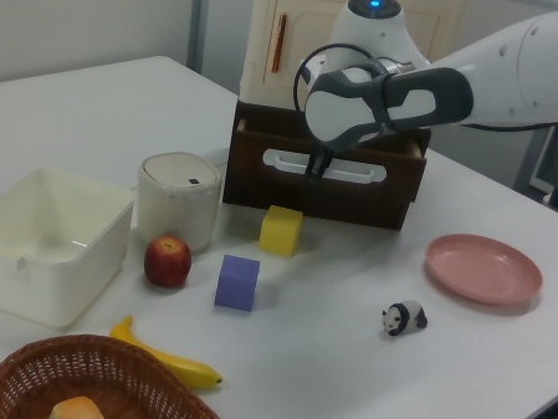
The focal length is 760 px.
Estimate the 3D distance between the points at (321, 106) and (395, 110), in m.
0.115
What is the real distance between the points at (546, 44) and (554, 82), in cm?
3.8
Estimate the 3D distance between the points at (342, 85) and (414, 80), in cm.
11.5
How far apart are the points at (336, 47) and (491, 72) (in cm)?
28.6
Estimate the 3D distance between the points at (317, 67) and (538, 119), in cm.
40.7
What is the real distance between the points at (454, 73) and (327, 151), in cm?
37.9
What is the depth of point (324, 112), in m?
0.944
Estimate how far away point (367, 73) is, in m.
0.947
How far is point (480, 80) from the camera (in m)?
0.776
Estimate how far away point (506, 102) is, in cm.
76.7
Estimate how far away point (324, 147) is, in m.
1.158
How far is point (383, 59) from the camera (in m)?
0.975
